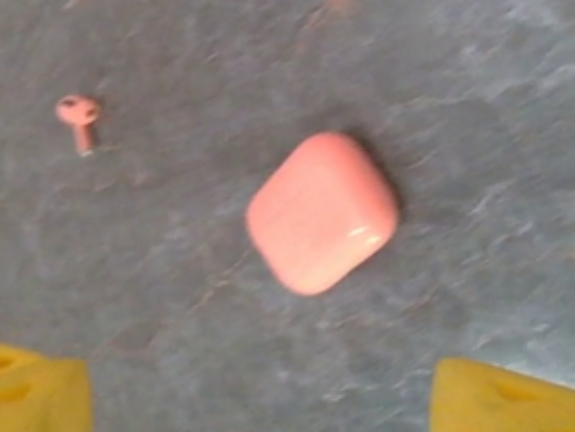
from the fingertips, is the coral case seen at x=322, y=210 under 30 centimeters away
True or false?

true

